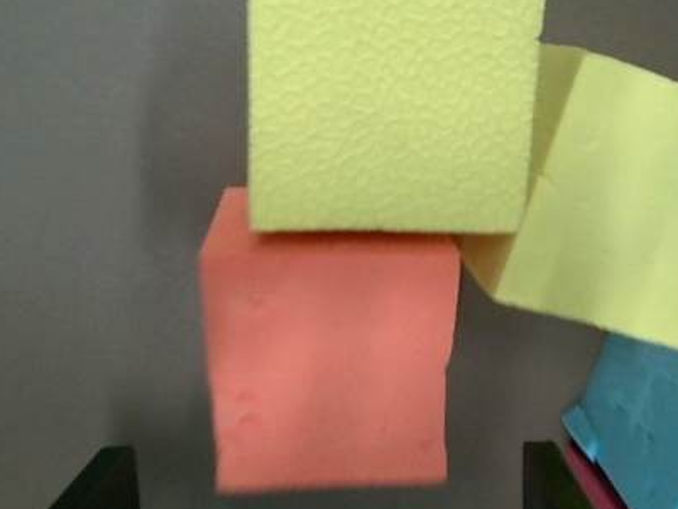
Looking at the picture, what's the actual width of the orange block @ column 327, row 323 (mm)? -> 53 mm
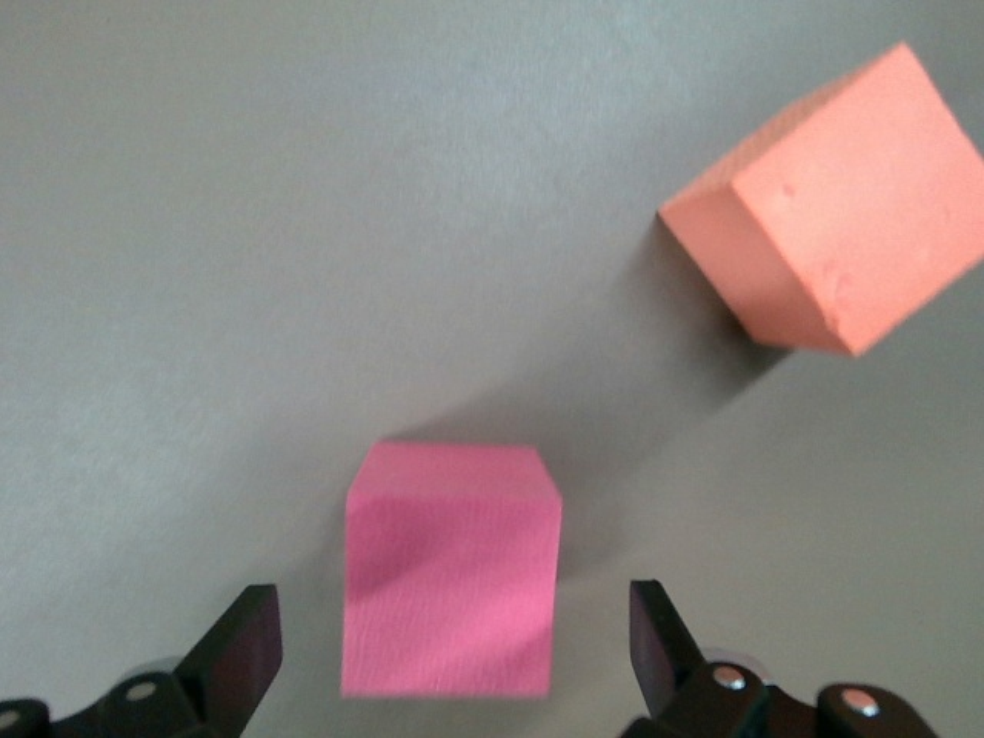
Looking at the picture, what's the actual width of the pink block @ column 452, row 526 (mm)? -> 58 mm
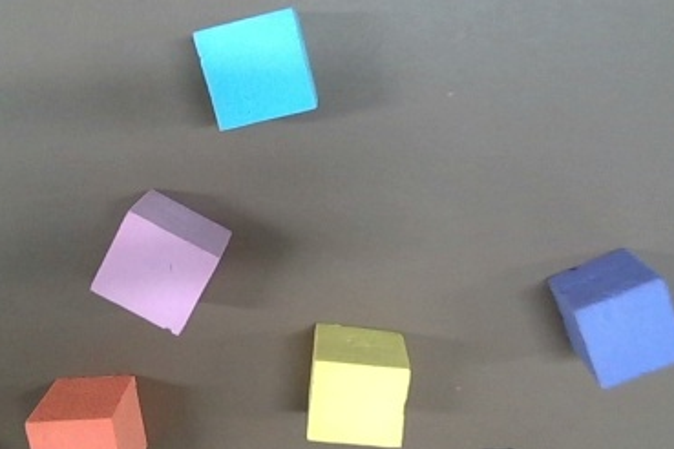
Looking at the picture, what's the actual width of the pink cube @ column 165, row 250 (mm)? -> 61 mm
